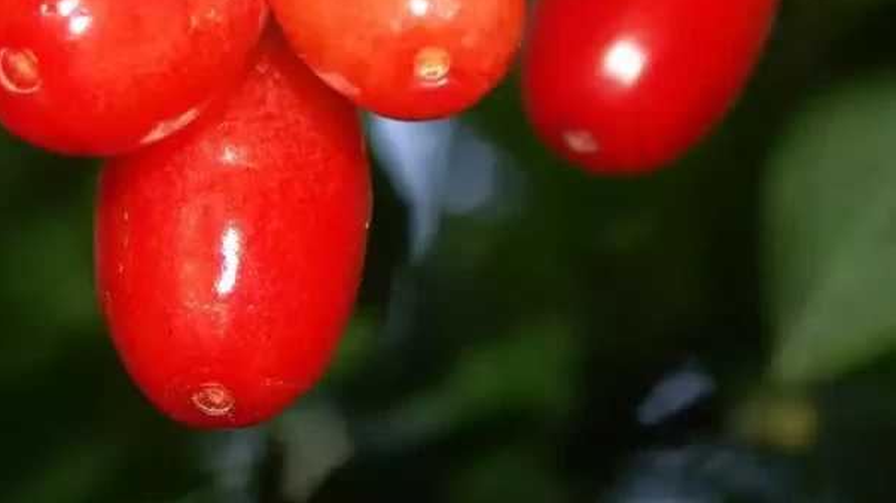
Give your best guess for how wide the oval red fruit at column 238, row 246 is.
Answer:
12 mm
What is the distance between the camera and the oval red fruit at column 238, row 246?
Answer:
105 mm
